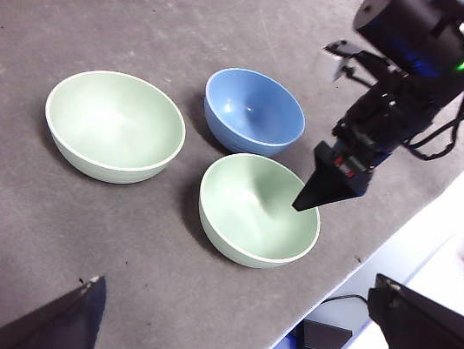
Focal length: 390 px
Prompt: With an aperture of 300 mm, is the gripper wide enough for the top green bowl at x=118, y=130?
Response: Yes.

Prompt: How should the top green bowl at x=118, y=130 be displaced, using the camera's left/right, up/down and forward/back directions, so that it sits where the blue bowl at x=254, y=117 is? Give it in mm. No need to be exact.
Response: 159 to the right, 42 up, 112 forward

